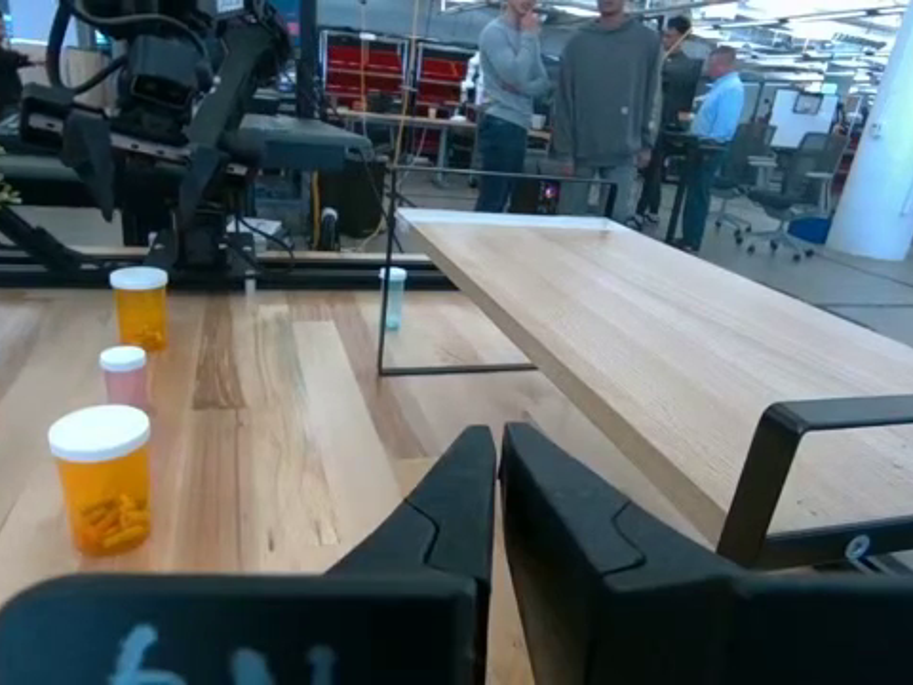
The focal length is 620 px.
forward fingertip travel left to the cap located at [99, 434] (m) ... 0.169
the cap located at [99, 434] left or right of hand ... left
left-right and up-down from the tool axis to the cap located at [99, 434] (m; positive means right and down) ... -0.175, 0.090
